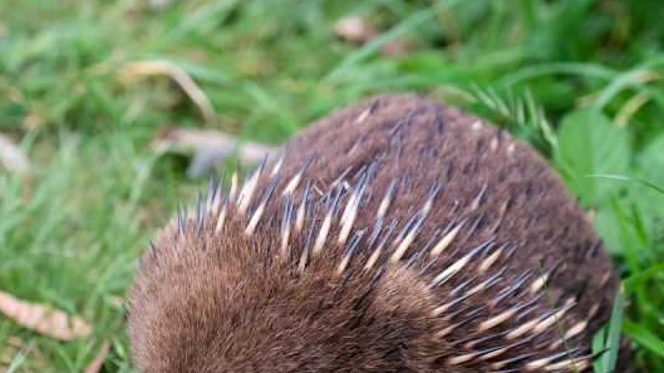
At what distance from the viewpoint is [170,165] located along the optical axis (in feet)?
10.2

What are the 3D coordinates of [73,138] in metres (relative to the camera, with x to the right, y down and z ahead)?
(-0.65, -0.12, 3.08)

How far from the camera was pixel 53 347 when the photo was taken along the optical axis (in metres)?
2.46

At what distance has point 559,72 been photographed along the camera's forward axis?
324 centimetres

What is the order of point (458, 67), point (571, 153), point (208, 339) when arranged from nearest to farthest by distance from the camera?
1. point (208, 339)
2. point (571, 153)
3. point (458, 67)

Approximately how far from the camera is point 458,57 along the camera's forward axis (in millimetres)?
3372

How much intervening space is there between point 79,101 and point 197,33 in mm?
440

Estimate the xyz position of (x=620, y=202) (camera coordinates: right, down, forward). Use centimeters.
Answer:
(62, 4, 258)

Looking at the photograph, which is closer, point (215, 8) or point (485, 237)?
point (485, 237)

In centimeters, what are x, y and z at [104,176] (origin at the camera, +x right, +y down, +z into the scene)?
(-55, -2, 297)

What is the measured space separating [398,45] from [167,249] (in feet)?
5.69

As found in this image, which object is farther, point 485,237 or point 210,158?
point 210,158

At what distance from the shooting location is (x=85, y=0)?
145 inches

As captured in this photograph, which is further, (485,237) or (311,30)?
(311,30)

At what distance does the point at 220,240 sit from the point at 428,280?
34 cm

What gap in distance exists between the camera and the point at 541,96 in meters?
3.09

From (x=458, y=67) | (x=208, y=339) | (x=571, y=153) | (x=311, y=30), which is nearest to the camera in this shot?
(x=208, y=339)

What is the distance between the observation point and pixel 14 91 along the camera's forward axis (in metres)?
3.26

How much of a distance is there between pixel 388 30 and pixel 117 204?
1.17m

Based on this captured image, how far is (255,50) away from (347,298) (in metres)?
1.78

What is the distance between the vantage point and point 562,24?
3218 mm

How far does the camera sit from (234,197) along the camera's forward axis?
2.05 meters

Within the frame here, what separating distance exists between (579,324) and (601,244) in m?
0.21
